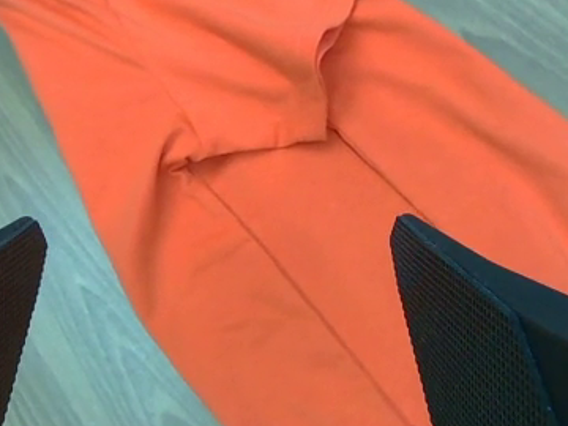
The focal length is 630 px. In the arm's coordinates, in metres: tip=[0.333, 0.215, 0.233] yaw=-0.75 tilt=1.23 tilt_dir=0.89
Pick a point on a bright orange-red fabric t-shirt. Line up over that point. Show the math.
Bright orange-red fabric t-shirt: at (253, 106)
Going straight down, the gripper lands at: (304, 314)
Offset right in the picture ≈ -0.025 m
Offset up in the picture ≈ 0.124 m
Picture right, in the arm's axes = (cos(yaw), sin(yaw)) = (cos(-0.75), sin(-0.75)) = (0.732, -0.682)
Picture up, in the arm's axes = (-sin(yaw), cos(yaw)) = (0.682, 0.732)
Move = offset right * picture right + offset up * picture up = -0.025 * (0.732, -0.682) + 0.124 * (0.682, 0.732) = (0.066, 0.108) m
Target = tip + move = (0.333, 0.215) + (0.066, 0.108) = (0.399, 0.323) m
Distance to move = sqrt(0.066^2 + 0.108^2) = 0.127 m
Lined up to begin with (within 0.02 m)? 0.127 >= 0.02, so no
